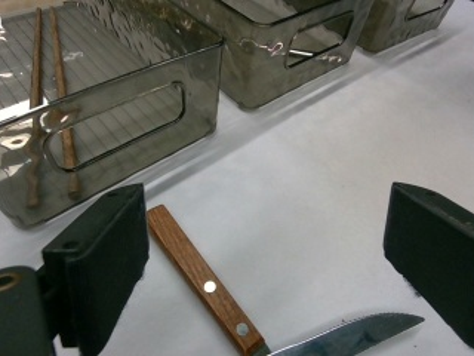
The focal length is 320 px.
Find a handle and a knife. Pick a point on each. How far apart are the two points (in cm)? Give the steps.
Handle: at (179, 248), depth ≈ 18.3 cm
Knife: at (351, 337), depth ≈ 16.3 cm
Difference across the image ≈ 10.0 cm
Depth difference = 18.3 − 16.3 = 2.0 cm
Straight-line distance = √(difference across the image² + depth difference²) = √(10.0² + 2.0²) = 10.2 cm
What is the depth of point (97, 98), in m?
0.16
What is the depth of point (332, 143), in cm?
26.2
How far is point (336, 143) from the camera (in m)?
0.26
